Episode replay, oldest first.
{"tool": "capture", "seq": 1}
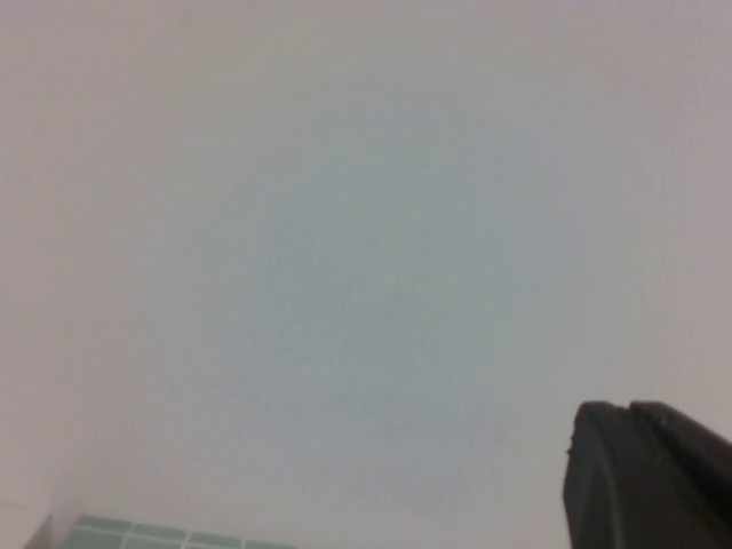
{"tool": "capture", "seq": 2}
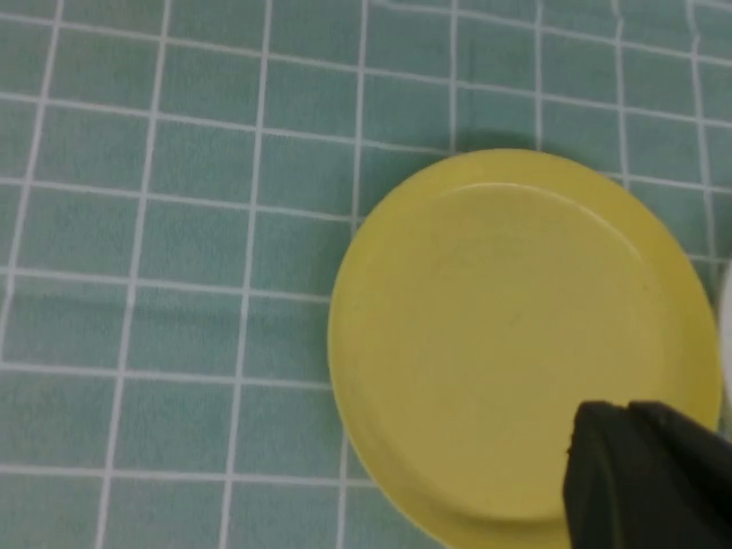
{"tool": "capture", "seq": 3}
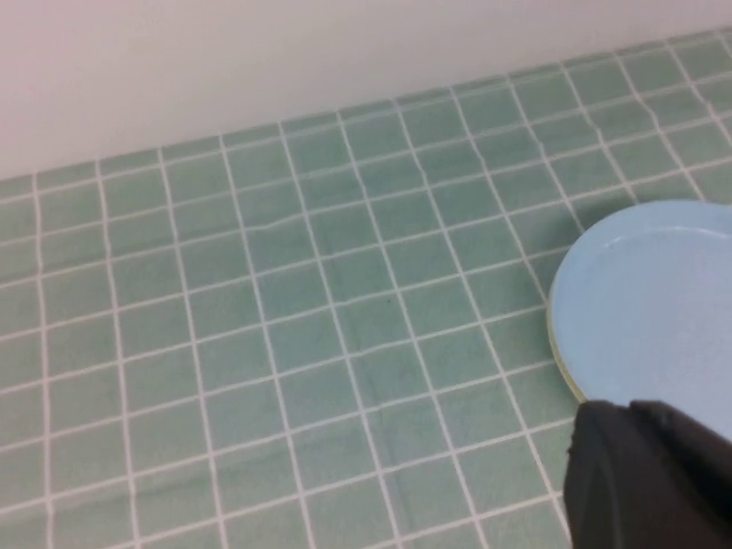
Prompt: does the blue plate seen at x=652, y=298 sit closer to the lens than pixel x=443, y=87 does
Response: yes

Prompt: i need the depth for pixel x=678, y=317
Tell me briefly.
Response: The scene depth at pixel x=678, y=317 is 49.4cm.

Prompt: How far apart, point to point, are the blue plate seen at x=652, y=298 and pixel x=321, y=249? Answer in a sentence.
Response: The segment joining the blue plate seen at x=652, y=298 and pixel x=321, y=249 has a length of 24.7cm.

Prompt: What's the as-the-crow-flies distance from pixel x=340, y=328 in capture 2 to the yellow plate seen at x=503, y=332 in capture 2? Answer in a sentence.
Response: The yellow plate seen at x=503, y=332 in capture 2 lies at a distance from pixel x=340, y=328 in capture 2 of about 8.1cm.

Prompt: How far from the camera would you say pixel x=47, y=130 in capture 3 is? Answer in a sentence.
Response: The estimated depth of pixel x=47, y=130 in capture 3 from the camera is 56.0cm.

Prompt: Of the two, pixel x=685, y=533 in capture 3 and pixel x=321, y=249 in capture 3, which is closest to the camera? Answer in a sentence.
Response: In the depth comparison of pixel x=685, y=533 in capture 3 and pixel x=321, y=249 in capture 3, the closer one is pixel x=685, y=533 in capture 3.

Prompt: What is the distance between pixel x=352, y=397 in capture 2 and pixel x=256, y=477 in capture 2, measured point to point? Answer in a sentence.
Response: The distance separating pixel x=352, y=397 in capture 2 and pixel x=256, y=477 in capture 2 is roughly 5.5cm.

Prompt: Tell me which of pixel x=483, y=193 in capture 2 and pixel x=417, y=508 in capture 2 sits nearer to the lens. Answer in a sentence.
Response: Comparing pixel x=483, y=193 in capture 2 with pixel x=417, y=508 in capture 2, the nearer to the camera is pixel x=417, y=508 in capture 2.

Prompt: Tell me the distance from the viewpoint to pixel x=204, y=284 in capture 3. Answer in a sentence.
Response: From where the picture was taken, pixel x=204, y=284 in capture 3 is about 52.6cm away.

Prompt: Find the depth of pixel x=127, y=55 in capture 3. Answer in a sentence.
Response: The range from the camera to pixel x=127, y=55 in capture 3 is 52.6cm.

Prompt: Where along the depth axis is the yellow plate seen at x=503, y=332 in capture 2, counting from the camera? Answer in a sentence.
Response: The estimated depth of the yellow plate seen at x=503, y=332 in capture 2 from the camera is 33.8cm.

